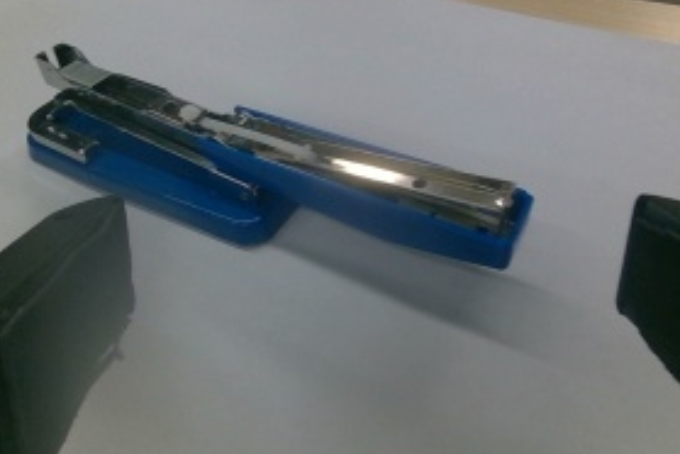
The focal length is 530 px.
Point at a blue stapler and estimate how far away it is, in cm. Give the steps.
Location: (220, 169)
Edges: (249, 245), (287, 121)
Apparent span = √((287 − 249)² + (245 − 121)²) = 130 px
Real span ≈ 4.7 cm
Depth = focal length × real span / apparent span = 530 × 4.7 / 130 = 19.2 cm
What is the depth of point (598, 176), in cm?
20.9
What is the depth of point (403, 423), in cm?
14.4
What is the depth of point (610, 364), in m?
0.152
